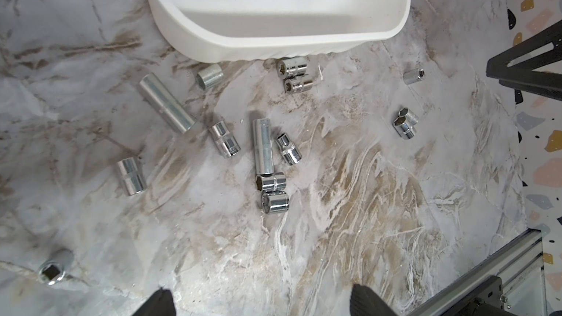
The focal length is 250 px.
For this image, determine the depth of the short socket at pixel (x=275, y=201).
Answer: 8.8 in
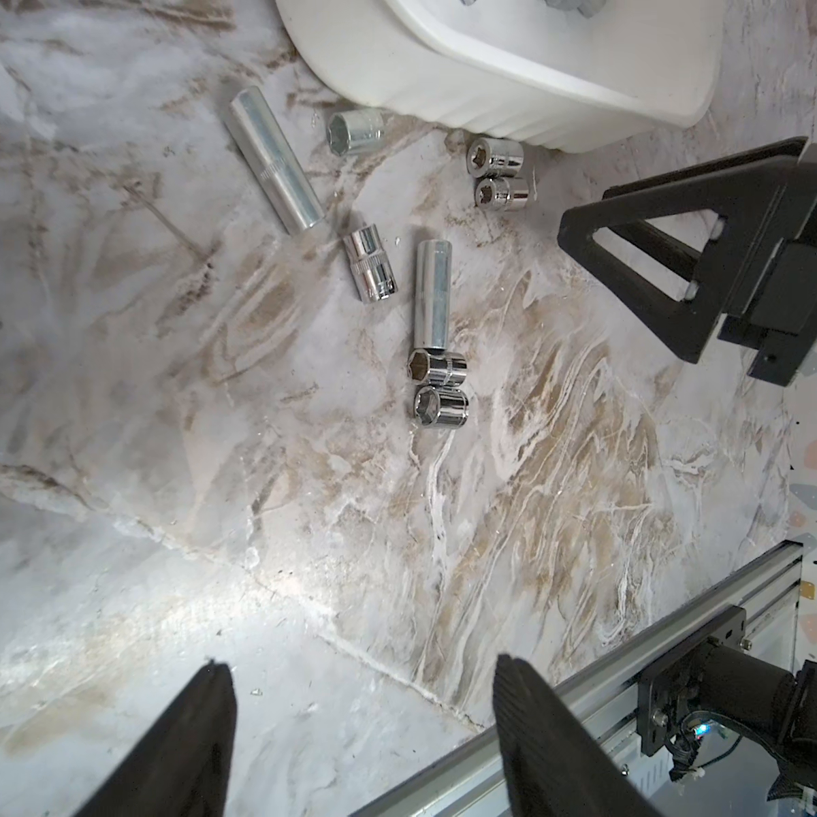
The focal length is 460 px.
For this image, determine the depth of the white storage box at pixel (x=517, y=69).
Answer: 6.3 in
